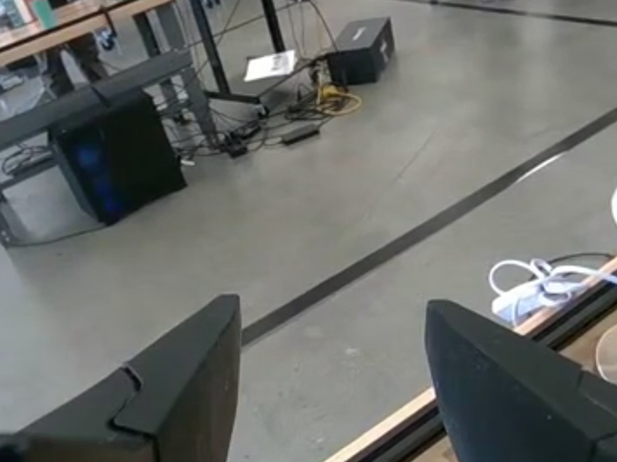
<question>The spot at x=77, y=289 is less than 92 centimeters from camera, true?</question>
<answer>No.</answer>
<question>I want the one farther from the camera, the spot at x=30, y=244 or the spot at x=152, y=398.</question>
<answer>The spot at x=30, y=244.</answer>
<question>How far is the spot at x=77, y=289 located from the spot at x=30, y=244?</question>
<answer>59 centimeters.</answer>
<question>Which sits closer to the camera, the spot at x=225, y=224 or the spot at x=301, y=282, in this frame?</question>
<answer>The spot at x=301, y=282.</answer>
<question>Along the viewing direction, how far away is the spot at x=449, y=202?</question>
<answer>215 centimeters.</answer>
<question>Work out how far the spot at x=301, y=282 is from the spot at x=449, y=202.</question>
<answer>65 centimeters.</answer>
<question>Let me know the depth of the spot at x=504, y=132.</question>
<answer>246 centimeters.</answer>
